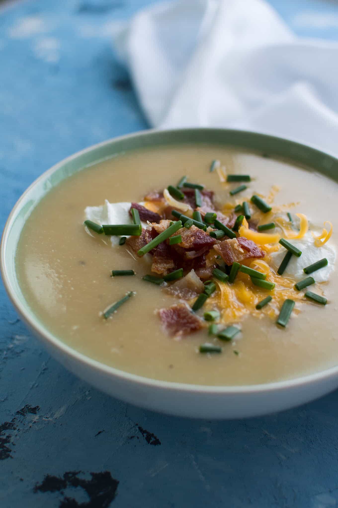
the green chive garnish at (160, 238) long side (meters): 0.023
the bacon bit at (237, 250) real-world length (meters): 0.019
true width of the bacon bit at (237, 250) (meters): 0.010
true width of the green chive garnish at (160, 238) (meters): 0.003
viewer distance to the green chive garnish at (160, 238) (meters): 0.308
